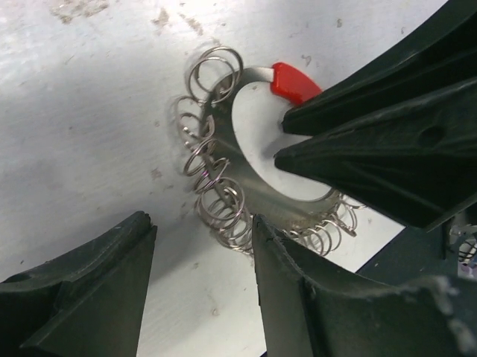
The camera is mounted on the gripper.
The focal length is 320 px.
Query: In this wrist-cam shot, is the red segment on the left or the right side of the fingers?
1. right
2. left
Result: 1
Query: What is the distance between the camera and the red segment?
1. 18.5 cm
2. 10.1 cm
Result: 1
